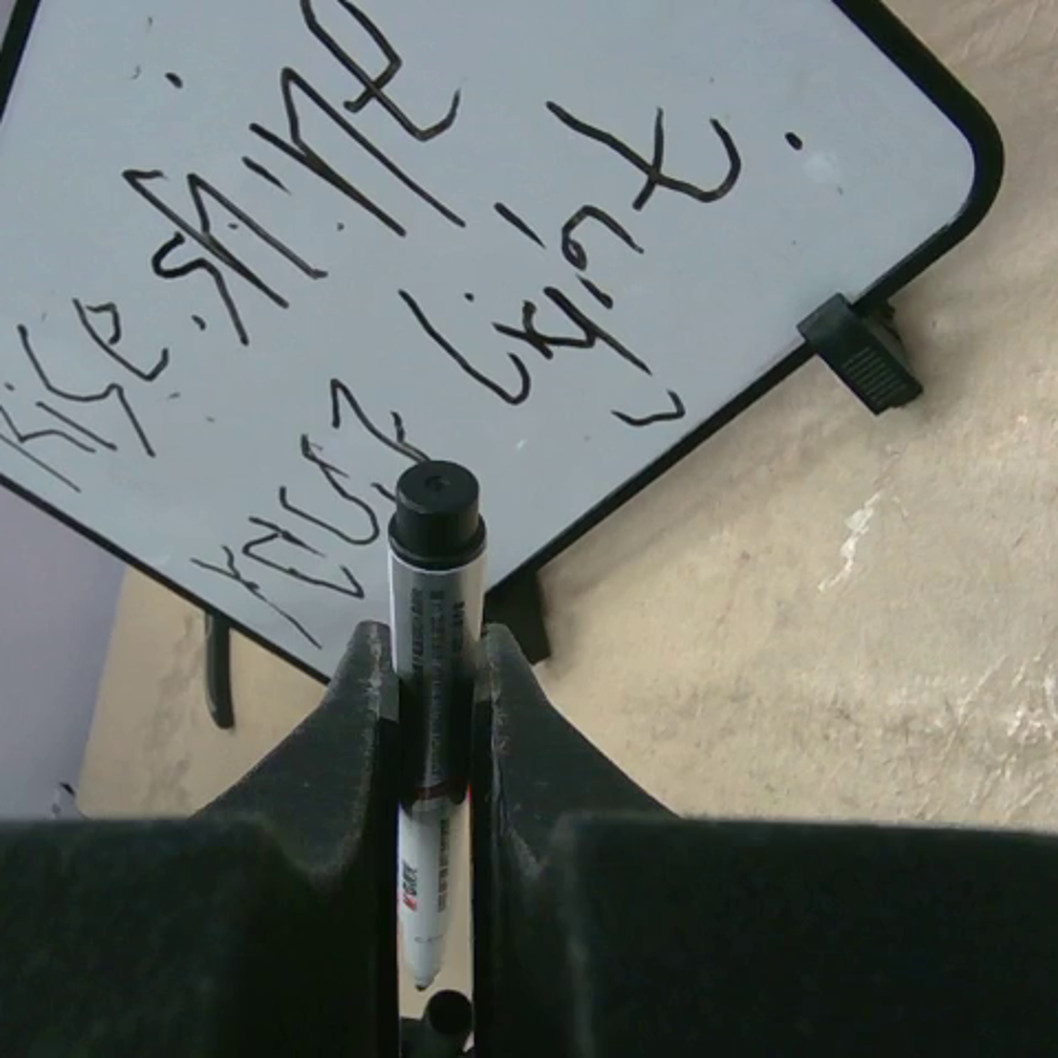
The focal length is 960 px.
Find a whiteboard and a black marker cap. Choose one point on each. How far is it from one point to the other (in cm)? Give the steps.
Whiteboard: pixel (364, 236), depth ≈ 25.2 cm
Black marker cap: pixel (435, 530), depth ≈ 10.0 cm
Offset in the image plane ≈ 8.2 cm
Depth offset = 25.2 − 10.0 = 15.2 cm
Total distance = √(offset in the image plane² + depth offset²) = √(8.2² + 15.2²) = 17.3 cm
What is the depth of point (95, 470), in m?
0.332
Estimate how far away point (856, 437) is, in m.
0.257
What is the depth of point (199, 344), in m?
0.286
